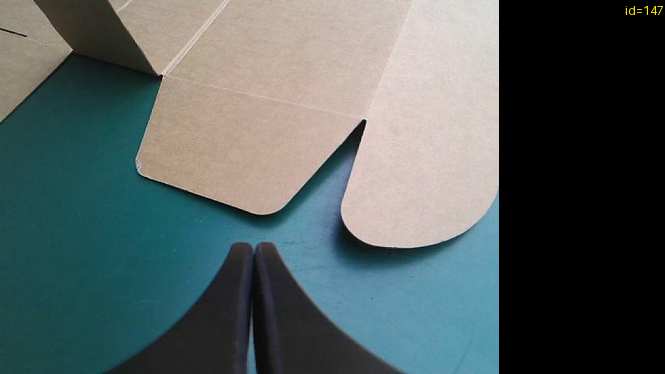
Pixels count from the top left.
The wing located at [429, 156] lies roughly 7.9 inches from the fingertips.
